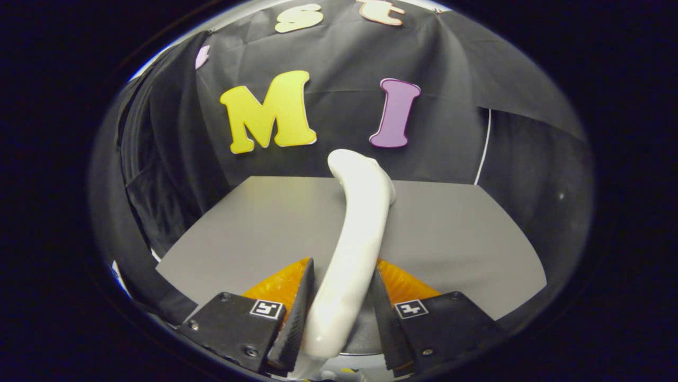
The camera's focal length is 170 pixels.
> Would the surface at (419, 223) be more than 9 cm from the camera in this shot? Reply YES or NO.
YES
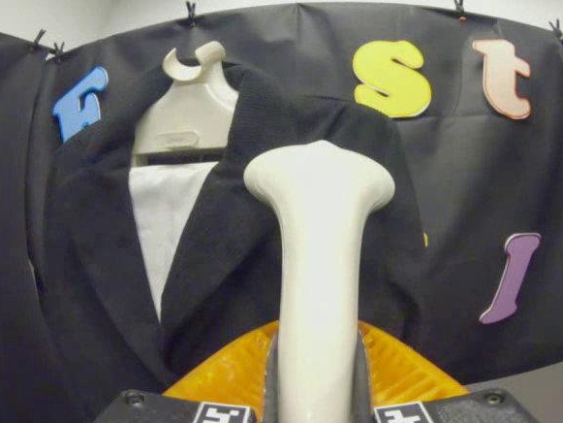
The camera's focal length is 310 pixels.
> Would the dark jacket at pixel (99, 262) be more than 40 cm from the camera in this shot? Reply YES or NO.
NO
